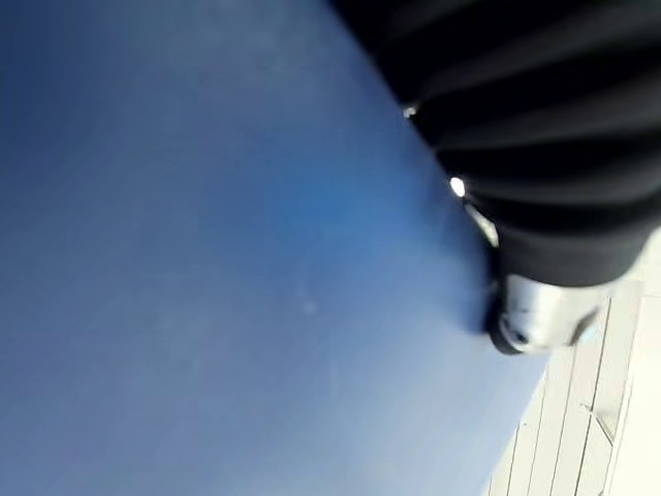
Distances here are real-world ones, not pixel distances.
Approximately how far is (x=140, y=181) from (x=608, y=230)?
111mm

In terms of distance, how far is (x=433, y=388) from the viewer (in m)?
0.137

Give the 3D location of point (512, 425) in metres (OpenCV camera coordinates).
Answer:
(0.088, 0.084, 0.158)

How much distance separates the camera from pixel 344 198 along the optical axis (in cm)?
6.2

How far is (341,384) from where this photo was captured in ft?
0.252

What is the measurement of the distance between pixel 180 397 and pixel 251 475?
0.081 feet

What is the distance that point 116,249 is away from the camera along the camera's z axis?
1.75 inches

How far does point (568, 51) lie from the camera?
6.3 centimetres

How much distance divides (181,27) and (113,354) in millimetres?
48

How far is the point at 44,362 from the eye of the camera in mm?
42

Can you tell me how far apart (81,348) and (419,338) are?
0.254ft

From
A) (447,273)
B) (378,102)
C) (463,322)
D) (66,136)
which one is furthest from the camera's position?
(463,322)

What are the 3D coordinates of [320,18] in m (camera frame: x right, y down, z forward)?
(-0.003, -0.040, 0.052)

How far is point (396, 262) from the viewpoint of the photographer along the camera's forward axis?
7.4 centimetres

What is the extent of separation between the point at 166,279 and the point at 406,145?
2.11 inches

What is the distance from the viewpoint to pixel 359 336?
77 millimetres

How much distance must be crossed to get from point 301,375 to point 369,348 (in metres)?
0.020

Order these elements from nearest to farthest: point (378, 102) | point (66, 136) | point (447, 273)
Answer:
point (66, 136)
point (378, 102)
point (447, 273)

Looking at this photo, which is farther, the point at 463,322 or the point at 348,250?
the point at 463,322

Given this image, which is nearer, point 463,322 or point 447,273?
point 447,273

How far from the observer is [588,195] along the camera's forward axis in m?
0.077

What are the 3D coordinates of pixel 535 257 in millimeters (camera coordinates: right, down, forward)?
(68, 0, 108)

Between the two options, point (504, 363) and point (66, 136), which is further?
point (504, 363)
